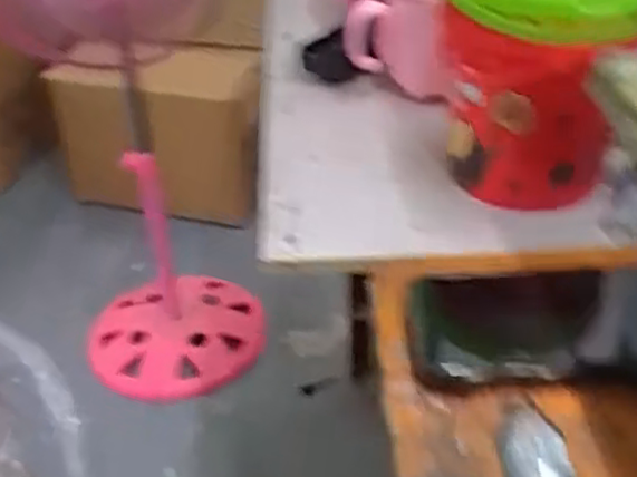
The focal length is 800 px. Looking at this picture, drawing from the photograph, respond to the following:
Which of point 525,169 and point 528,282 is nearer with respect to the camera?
point 525,169

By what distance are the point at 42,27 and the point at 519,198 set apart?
916mm

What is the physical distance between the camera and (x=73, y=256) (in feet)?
5.945

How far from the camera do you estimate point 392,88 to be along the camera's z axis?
65.2 cm

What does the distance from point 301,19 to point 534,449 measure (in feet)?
1.998

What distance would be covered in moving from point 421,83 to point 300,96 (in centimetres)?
11.4

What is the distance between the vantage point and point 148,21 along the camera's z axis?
110.1 cm

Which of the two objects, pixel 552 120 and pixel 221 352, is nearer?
pixel 552 120

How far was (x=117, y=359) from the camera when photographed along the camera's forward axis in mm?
1445

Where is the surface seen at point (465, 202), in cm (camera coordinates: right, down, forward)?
(9.8, -2.4, 52.8)

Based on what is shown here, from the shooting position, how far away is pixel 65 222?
178.9cm

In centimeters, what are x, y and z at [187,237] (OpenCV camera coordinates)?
(-28.5, -0.2, 177.2)

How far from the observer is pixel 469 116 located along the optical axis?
50.7 cm

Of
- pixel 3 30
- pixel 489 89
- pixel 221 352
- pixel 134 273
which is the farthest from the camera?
pixel 134 273

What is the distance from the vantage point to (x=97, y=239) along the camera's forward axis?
5.771 ft

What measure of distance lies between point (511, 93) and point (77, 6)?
0.830 meters

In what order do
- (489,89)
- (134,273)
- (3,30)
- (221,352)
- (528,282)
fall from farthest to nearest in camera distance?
1. (134,273)
2. (221,352)
3. (3,30)
4. (528,282)
5. (489,89)

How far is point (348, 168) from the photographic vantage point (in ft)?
1.937

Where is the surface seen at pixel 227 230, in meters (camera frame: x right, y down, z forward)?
(-0.195, -0.018, 1.725)

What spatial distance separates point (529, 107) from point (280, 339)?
1131 mm

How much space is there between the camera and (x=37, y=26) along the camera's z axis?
47.74 inches
